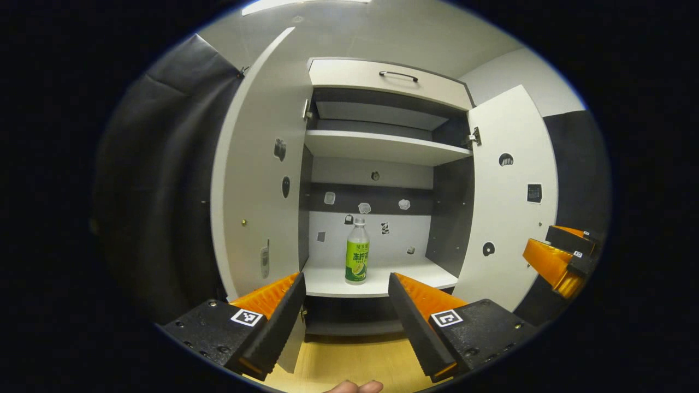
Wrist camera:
Can you tell me which is farther away, the dark handle near (398, 75) or point (278, 288)?
the dark handle near (398, 75)
I need the depth offset of point (379, 224) relative to point (271, 112), please.
46.3 centimeters
Is point (342, 291) nearer than 60 centimeters to the camera or not?
yes
How far into the scene is point (466, 269), counting from the camera?
36.8 centimeters
